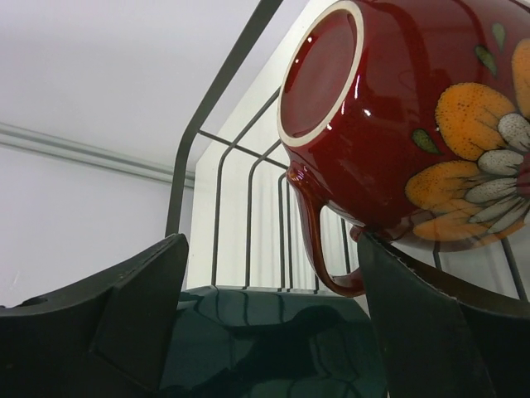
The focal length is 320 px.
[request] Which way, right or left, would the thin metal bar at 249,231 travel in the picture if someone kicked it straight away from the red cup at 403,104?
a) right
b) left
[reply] b) left
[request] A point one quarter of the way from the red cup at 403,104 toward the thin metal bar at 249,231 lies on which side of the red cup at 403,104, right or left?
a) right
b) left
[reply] b) left
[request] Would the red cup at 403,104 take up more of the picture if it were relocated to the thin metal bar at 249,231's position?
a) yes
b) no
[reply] b) no
